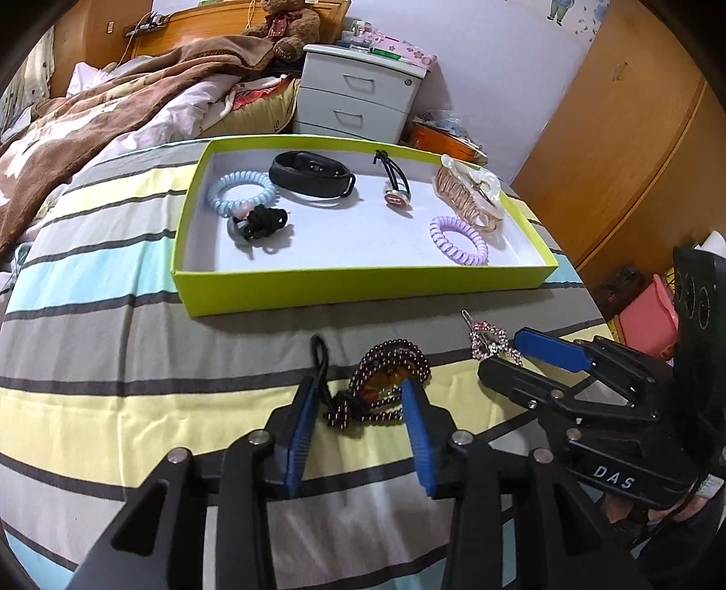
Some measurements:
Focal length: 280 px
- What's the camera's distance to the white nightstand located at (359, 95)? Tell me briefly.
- That's 70.8 centimetres.
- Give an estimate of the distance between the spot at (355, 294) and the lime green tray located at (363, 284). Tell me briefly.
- Close to 0.9 centimetres.
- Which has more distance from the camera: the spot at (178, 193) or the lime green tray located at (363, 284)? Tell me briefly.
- The spot at (178, 193), I'd say.
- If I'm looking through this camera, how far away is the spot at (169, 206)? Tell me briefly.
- It's about 16.3 centimetres away.
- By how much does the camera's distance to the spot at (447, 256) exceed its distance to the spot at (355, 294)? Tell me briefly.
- 5.1 centimetres farther.
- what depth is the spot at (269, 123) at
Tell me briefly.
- I'd say 70.7 centimetres.
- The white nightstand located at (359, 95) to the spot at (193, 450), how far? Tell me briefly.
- Roughly 98.2 centimetres.
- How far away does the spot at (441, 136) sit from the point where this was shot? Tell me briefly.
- Looks like 95.5 centimetres.
